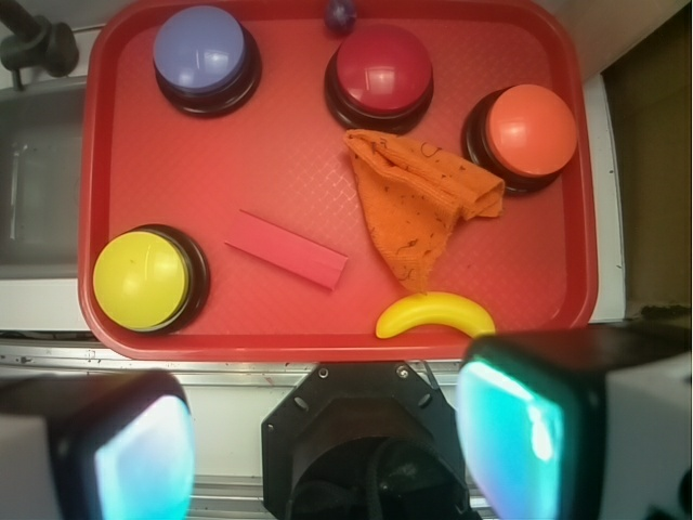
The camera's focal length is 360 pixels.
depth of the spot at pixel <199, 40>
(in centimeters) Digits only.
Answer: 24.8
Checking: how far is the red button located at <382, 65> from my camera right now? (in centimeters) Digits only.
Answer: 24.9
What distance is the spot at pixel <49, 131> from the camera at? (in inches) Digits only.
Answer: 11.4
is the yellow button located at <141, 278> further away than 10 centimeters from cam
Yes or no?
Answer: Yes.
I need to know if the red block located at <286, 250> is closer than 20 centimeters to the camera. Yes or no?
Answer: No.
